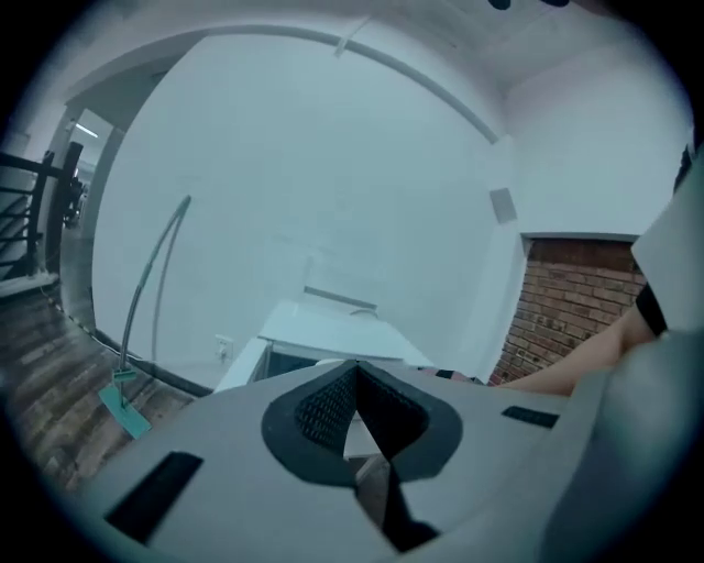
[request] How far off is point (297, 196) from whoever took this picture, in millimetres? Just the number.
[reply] 576
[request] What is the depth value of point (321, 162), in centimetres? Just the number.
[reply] 57.3
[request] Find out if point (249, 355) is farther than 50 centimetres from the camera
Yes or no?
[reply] no
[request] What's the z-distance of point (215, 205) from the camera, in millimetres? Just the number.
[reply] 495
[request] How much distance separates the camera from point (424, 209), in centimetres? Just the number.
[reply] 71.9
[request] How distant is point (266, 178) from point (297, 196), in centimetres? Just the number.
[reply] 14.1
